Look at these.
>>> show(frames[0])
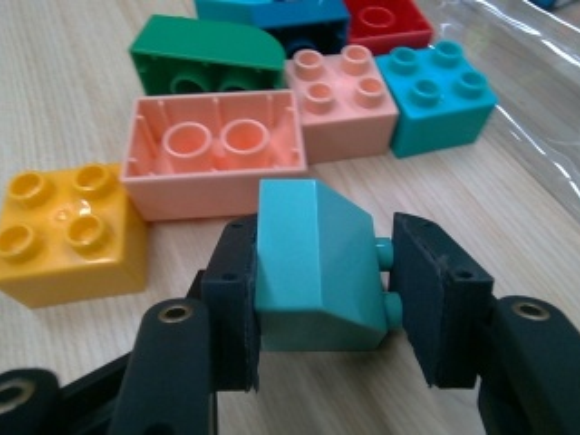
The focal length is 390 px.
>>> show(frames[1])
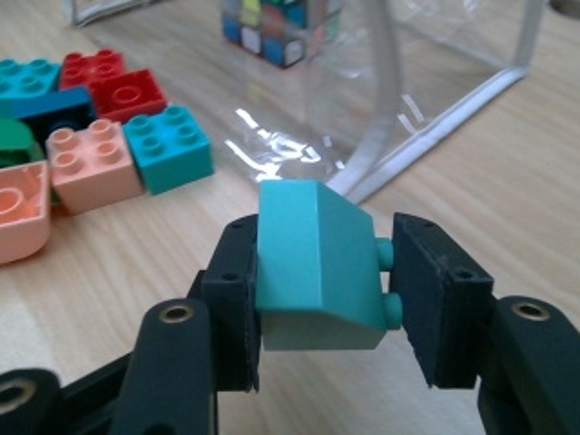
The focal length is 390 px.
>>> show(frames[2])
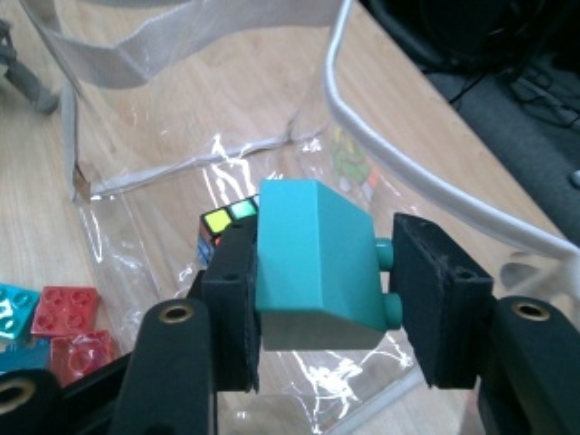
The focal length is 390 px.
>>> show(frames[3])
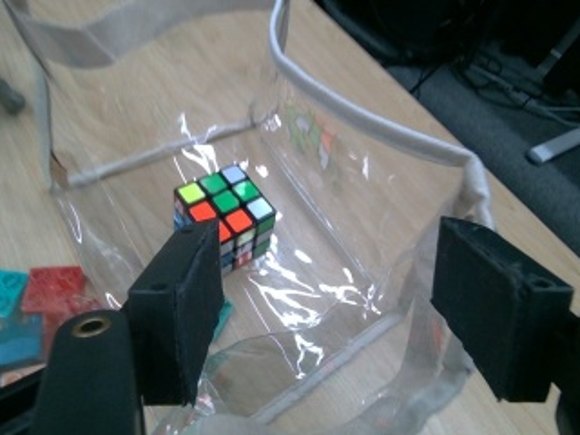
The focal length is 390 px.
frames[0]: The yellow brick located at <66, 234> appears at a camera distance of 0.09 m.
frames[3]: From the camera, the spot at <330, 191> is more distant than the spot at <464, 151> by 0.24 m.
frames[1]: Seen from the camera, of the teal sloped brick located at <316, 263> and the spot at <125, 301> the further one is the spot at <125, 301>.
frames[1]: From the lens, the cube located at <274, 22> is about 0.23 m away.
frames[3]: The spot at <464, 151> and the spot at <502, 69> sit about 2.00 m from each other.
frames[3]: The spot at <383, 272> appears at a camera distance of 0.35 m.
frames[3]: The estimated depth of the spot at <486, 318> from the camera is 0.08 m.
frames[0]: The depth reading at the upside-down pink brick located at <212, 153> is 0.11 m.
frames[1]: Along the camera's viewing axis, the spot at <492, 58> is 0.27 m out.
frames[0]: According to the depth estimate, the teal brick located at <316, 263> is 0.07 m from the camera.
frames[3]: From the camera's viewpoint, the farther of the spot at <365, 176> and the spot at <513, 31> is the spot at <513, 31>.
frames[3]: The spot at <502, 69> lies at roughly 1.79 m from the camera.
